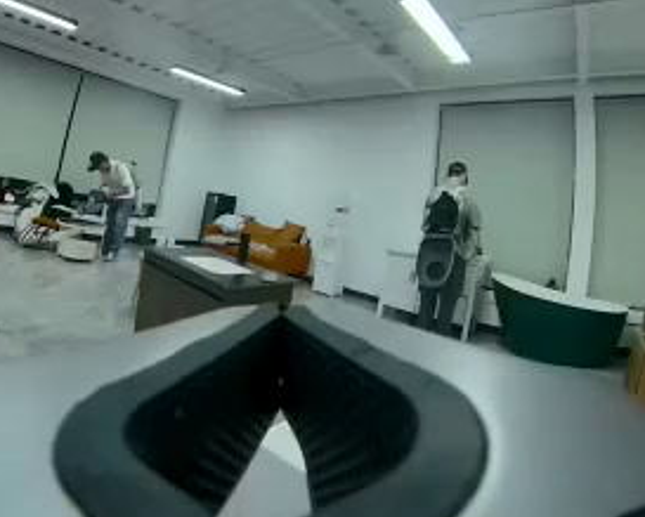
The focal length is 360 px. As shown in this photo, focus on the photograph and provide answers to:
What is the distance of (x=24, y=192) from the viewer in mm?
4004

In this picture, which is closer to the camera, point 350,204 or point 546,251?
point 546,251

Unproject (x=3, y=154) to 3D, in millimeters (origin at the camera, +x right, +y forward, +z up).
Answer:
(-4319, 3652, 1087)

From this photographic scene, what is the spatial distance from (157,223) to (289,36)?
3577mm

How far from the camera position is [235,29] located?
9.943 feet

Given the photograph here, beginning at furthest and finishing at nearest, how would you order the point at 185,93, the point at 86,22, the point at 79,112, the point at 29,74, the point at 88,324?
the point at 185,93, the point at 79,112, the point at 29,74, the point at 86,22, the point at 88,324

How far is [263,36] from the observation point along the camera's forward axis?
10.415 feet

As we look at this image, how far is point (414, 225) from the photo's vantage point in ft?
13.63

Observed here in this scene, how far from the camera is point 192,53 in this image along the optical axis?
3.35 meters

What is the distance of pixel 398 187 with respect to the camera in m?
4.23

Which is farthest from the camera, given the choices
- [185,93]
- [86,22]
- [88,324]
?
[185,93]

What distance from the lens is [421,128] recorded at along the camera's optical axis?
4.01m

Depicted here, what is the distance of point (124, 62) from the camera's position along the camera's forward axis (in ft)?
14.10

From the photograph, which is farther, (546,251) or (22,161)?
(22,161)

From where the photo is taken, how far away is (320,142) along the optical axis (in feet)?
15.79

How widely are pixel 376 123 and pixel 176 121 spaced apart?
10.588 ft

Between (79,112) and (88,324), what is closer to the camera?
(88,324)

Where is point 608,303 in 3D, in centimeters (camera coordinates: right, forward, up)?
(250.8, 288.3, -55.4)

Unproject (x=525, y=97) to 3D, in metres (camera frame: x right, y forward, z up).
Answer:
(2.245, 3.333, 1.578)

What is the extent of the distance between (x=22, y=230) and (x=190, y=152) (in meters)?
2.83

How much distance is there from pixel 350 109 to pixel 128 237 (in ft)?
12.76

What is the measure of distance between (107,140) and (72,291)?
2.97m

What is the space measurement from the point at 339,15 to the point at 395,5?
18.80 inches
